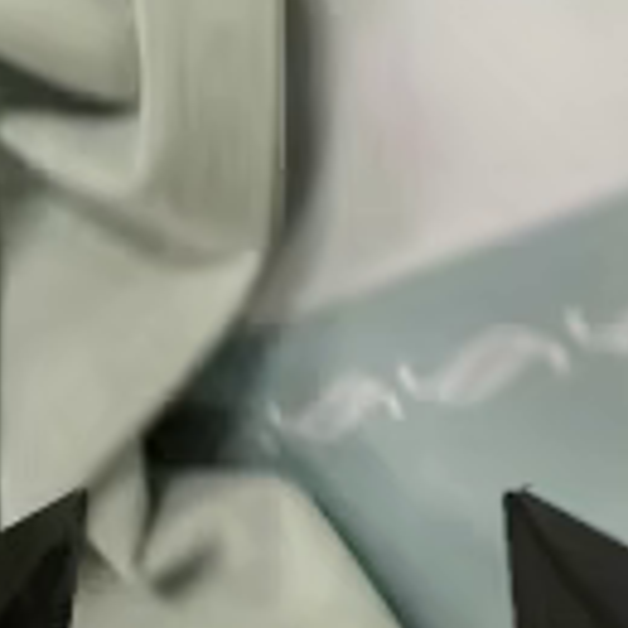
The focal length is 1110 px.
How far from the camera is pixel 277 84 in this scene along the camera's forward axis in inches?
8.95

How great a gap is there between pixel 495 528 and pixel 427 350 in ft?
0.127

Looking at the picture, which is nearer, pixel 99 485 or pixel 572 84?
pixel 572 84

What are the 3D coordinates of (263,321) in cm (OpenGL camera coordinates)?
(-1.1, -0.2, -24.9)

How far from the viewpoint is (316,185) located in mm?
230

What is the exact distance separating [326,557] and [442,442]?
45mm

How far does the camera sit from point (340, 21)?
0.705ft

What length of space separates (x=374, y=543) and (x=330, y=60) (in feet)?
0.344

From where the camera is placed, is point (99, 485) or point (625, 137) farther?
point (99, 485)

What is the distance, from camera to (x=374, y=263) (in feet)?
0.739

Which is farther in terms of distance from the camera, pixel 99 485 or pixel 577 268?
pixel 99 485

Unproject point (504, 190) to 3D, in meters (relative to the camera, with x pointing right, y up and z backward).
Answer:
(0.035, 0.023, -0.203)

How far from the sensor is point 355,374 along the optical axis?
23.6cm

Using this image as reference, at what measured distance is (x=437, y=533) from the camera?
0.233m

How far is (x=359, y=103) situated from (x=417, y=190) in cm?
2.1

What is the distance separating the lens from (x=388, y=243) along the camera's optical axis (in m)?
0.222

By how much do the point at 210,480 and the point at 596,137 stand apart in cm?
12.9

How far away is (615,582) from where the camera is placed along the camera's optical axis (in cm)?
15.5

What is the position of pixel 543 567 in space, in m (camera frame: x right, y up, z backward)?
(0.036, -0.040, -0.175)

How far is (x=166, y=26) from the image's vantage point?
0.236 metres

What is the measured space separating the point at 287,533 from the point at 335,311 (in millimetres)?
57
